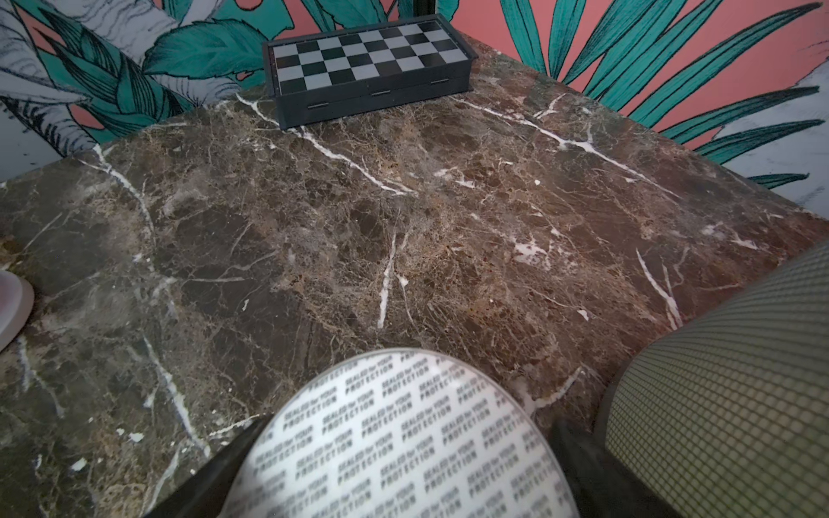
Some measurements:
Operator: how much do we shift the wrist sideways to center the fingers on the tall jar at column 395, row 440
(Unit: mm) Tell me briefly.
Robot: Roughly 4 mm left for the tall jar at column 395, row 440.
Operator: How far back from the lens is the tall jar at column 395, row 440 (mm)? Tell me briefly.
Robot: I'd say 75 mm.
